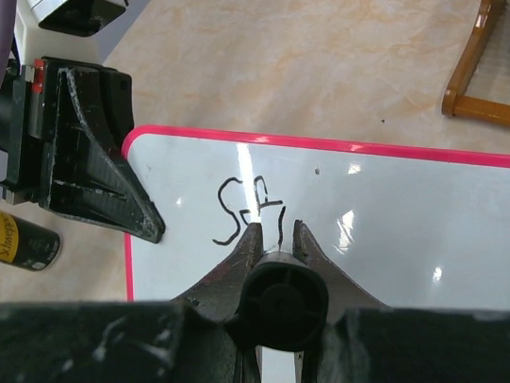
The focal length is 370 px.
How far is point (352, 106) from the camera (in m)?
0.44
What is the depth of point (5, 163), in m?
0.62
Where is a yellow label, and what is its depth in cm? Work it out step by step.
Pixel: (7, 231)
Endpoints: (4, 212), (4, 260)
Apparent size = 260 − 212 = 48 px
Real size ≈ 5.8 cm
Distance = focal length × real size / apparent size = 370 × 5.8 / 48 = 44.7 cm
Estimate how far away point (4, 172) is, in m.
0.62
